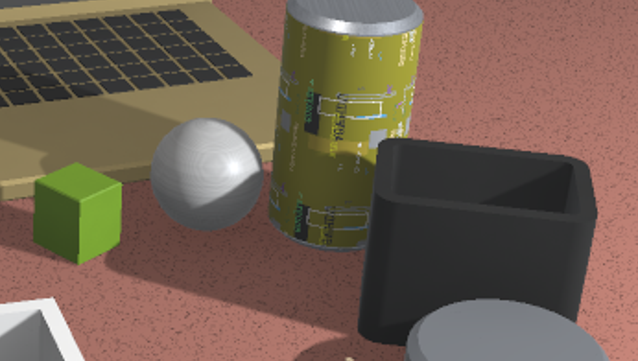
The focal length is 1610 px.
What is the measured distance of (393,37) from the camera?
756mm

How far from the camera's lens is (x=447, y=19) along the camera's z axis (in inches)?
43.79

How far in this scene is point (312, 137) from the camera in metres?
0.78

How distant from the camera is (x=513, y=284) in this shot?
71.5 cm

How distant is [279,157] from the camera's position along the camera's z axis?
2.621ft

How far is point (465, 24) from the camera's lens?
1106mm

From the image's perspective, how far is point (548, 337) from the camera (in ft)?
2.25

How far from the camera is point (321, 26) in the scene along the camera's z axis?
0.75 meters
